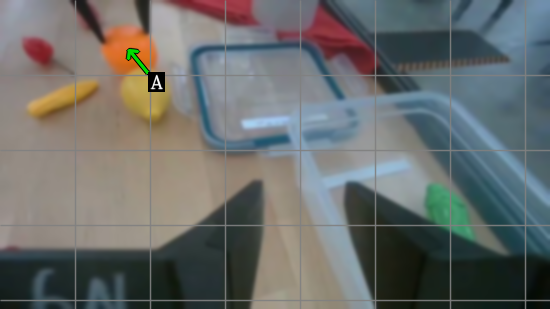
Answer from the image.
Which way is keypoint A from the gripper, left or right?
Left.
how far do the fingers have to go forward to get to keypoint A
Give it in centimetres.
21 cm.
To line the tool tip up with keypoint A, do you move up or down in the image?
Up.
